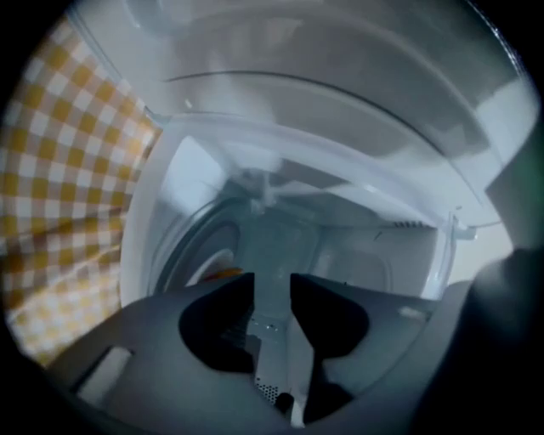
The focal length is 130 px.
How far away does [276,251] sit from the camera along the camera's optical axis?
0.288m

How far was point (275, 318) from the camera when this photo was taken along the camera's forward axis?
0.261 m

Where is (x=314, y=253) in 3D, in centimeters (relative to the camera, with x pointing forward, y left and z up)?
(27.6, -9.2, -8.8)

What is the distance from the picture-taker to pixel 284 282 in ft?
0.912

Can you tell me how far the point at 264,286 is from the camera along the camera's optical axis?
27.8 cm

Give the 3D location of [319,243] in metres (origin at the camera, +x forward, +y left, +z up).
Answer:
(0.271, -0.101, -0.064)

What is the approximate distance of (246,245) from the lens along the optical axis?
0.933 feet

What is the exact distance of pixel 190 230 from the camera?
9.6 centimetres

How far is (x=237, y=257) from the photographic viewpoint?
0.891 feet

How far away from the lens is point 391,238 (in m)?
0.096

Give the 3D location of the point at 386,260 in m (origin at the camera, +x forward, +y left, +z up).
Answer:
(0.095, -0.107, -0.044)

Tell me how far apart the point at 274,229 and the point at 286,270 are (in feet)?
0.324

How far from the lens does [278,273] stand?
0.924ft
